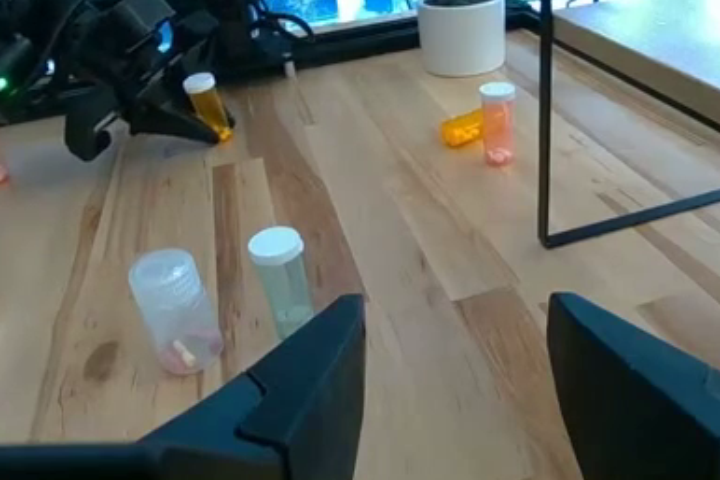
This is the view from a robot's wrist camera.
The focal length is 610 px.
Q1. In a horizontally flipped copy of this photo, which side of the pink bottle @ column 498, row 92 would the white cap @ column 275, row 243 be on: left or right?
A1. Right.

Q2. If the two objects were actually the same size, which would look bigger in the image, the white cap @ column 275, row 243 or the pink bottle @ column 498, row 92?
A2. The white cap.

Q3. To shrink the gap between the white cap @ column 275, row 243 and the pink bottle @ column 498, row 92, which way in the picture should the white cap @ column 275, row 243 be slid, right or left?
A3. Right.

